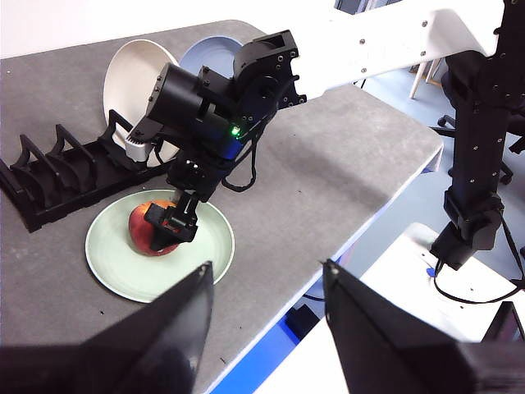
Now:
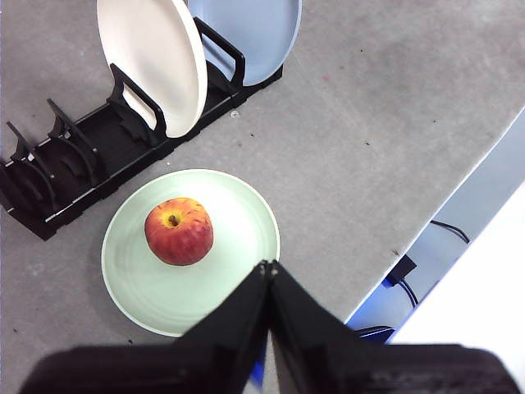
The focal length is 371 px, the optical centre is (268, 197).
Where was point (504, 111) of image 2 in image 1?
[393, 181]
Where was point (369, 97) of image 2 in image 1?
[300, 163]
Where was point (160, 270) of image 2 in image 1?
[133, 257]
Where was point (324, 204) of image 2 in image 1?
[267, 226]
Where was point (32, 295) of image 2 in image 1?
[13, 271]
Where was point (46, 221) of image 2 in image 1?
[37, 215]
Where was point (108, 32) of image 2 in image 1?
[112, 88]
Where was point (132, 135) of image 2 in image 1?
[115, 165]
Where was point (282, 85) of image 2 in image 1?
hidden
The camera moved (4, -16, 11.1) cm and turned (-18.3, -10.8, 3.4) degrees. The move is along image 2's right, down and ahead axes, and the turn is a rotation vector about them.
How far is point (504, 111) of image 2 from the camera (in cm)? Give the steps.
In image 1: (393, 181)
Lens distortion: small
Without the rotation = (393, 181) rotated by (18.3, 10.8, -3.4) degrees = (486, 37)
Parallax in y = 37 - 111 = -74 px
Pixels from centre = 37 - 197 = -160 px
Depth = (focal length * move down - pixels from centre * move ahead) / parallax = (371 * (-16) - (-160) * 11.1) / (-74) = (-5936 - (-1776)) / (-74) = -4160 / (-74) = 56.2 cm
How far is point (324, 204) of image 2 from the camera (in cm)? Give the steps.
In image 1: (267, 226)
Lens distortion: small
Without the rotation = (267, 226) rotated by (18.3, 10.8, -3.4) degrees = (337, 103)
Parallax in y = 103 - 204 = -101 px
Pixels from centre = 103 - 197 = -94 px
Depth = (focal length * move down - pixels from centre * move ahead) / parallax = (371 * (-16) - (-94) * 11.1) / (-101) = (-5936 - (-1043.4)) / (-101) = -4892.6 / (-101) = 48.4 cm
